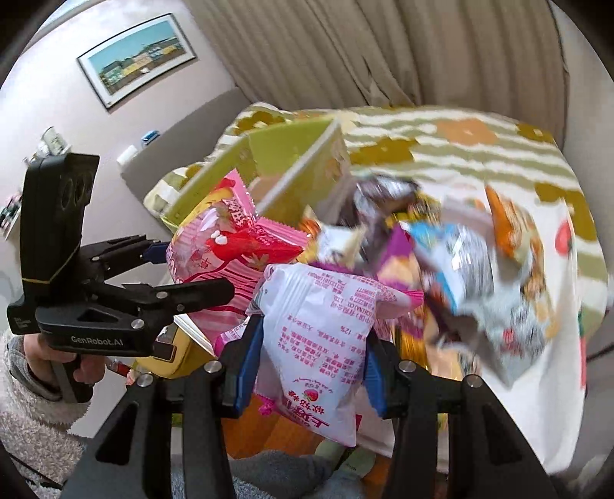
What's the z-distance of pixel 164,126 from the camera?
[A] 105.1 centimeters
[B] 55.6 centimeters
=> A
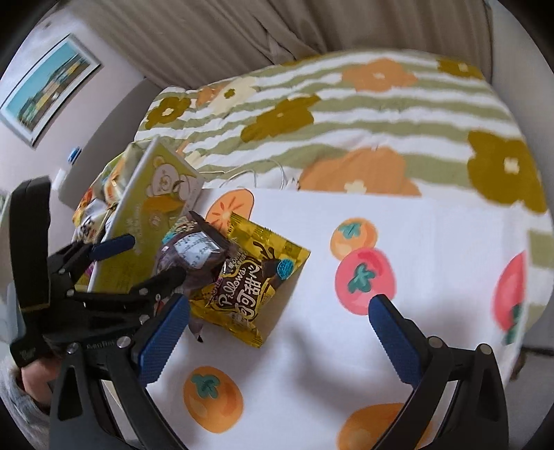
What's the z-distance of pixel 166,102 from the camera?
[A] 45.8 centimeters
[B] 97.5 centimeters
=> B
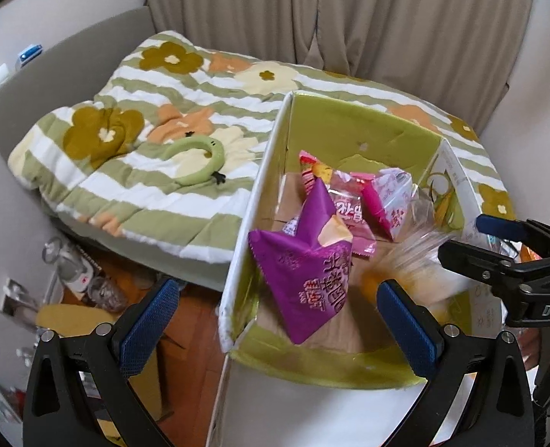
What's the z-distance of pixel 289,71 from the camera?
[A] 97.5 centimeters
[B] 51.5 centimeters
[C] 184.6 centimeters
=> A
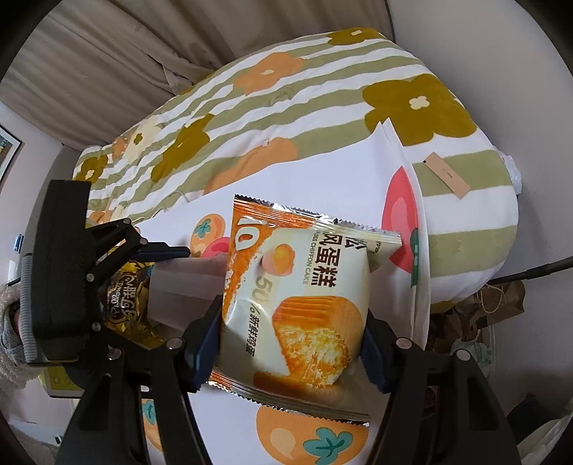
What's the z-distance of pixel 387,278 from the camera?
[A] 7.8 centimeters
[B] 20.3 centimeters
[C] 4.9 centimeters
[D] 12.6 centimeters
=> D
